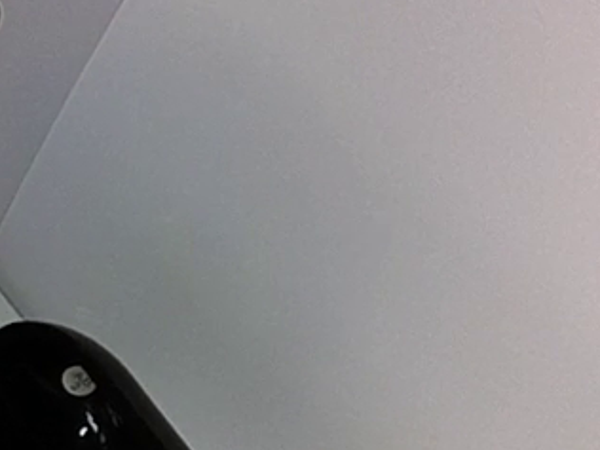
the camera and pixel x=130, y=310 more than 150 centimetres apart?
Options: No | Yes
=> No
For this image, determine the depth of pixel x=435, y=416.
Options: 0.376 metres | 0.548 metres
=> 0.548 metres
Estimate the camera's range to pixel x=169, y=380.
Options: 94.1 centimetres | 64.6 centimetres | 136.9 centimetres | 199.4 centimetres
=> 64.6 centimetres
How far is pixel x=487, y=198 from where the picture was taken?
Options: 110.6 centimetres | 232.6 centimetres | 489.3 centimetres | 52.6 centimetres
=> 52.6 centimetres
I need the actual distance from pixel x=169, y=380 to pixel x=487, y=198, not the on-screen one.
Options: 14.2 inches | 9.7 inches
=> 14.2 inches
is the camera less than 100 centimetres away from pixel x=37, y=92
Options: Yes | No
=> Yes
